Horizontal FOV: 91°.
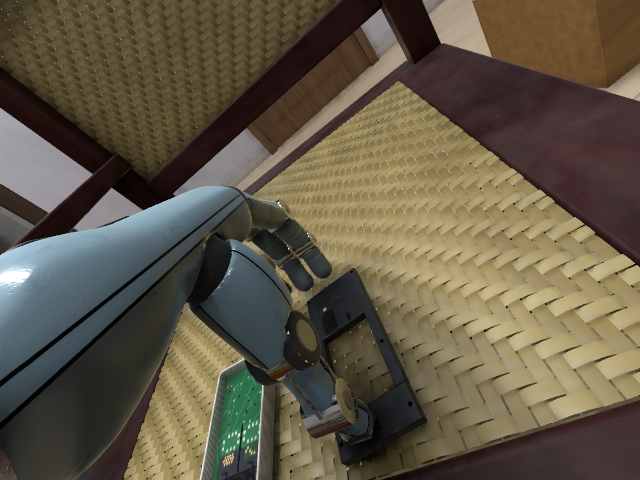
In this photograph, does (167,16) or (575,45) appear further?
(575,45)

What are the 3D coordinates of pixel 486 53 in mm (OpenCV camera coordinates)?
(656, -735, 1229)

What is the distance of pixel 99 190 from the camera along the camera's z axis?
43.4cm

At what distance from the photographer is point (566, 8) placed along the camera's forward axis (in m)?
0.70

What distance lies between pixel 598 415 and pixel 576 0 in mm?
926

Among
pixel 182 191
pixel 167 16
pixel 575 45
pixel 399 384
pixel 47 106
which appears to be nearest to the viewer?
pixel 399 384

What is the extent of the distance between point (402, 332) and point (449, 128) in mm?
199

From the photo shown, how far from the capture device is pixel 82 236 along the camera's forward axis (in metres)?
0.07

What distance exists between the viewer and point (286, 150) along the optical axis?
2.12 meters

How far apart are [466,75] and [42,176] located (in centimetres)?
171.6

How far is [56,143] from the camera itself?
0.46 m

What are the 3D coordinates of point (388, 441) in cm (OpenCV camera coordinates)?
(3.3, 9.7, 15.0)

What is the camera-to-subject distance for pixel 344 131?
0.45 m

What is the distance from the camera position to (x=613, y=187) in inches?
6.28

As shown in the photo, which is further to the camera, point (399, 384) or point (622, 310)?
point (399, 384)

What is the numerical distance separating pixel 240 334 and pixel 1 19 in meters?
0.56

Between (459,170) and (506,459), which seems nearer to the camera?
(506,459)

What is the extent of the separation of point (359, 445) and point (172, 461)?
0.18 m

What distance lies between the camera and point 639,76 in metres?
0.72

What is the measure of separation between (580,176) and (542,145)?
0.132ft

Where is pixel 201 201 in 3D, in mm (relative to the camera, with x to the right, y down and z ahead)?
(-44, -14, 115)

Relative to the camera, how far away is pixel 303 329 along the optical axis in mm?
124

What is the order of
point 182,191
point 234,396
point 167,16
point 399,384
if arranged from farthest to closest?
point 182,191 → point 167,16 → point 234,396 → point 399,384
